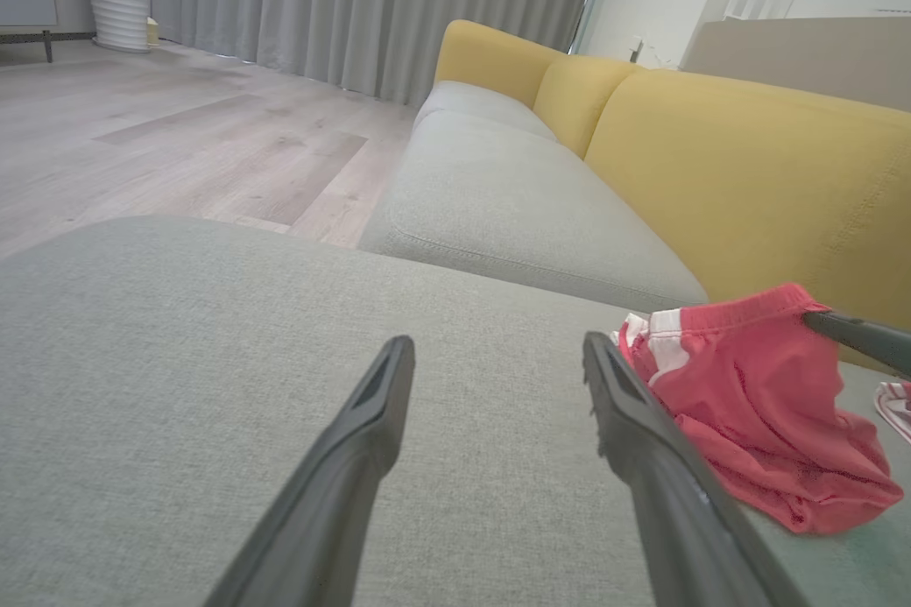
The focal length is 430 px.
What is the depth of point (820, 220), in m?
0.594
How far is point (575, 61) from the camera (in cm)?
206.0
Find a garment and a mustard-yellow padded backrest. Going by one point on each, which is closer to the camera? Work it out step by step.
Garment: at (735, 367), depth ≈ 26.6 cm
Mustard-yellow padded backrest: at (821, 192), depth ≈ 59.7 cm
Compare the depths: 26.6 < 59.7
Answer: garment
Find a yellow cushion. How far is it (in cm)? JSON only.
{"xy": [493, 60], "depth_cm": 256.4}
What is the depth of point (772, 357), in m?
0.254
